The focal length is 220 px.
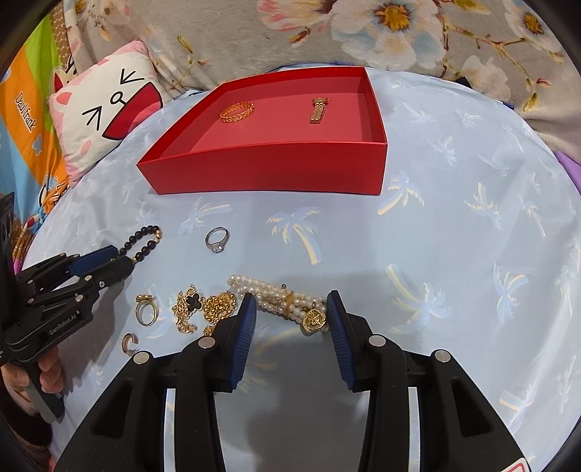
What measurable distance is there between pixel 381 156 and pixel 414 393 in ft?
0.486

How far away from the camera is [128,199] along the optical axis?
239 millimetres

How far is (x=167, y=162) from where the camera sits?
0.583ft

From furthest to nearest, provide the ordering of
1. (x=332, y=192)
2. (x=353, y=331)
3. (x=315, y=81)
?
1. (x=315, y=81)
2. (x=332, y=192)
3. (x=353, y=331)

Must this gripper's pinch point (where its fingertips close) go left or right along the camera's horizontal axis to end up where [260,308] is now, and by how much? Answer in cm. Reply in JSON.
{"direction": "left", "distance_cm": 2.0}

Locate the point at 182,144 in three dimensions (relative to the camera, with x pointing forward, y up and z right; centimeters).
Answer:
(25.2, 13.1, -14.5)

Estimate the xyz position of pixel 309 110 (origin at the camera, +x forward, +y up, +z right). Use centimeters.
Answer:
(27.2, 18.5, 2.5)

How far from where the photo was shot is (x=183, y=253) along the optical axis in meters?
0.168

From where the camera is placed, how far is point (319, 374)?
0.344 ft

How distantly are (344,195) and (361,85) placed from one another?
0.771 feet

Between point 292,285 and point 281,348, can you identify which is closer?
point 281,348

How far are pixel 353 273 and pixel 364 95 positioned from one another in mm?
294

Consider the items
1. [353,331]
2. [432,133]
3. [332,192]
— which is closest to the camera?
[353,331]

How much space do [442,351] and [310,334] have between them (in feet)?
0.239

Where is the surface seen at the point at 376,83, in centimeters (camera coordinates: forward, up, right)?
(27.5, 25.8, 13.6)

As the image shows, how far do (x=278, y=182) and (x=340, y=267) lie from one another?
0.287 ft

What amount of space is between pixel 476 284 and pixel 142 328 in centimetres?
24.1

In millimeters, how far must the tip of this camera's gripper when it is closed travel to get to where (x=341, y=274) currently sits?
36

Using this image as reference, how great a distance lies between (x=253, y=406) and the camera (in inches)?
3.87

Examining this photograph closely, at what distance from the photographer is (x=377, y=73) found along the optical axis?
0.969 ft

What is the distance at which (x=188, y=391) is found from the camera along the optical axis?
0.167 feet

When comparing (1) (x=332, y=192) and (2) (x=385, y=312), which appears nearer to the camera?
(2) (x=385, y=312)

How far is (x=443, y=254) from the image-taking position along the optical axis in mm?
131

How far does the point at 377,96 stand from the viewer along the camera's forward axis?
0.260 meters

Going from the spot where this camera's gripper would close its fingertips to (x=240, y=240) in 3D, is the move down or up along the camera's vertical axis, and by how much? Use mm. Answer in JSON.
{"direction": "up", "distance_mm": 39}

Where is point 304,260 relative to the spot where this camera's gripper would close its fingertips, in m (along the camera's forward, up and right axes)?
(0.018, 0.026, 0.007)

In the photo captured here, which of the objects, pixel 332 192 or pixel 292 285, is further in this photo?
pixel 332 192
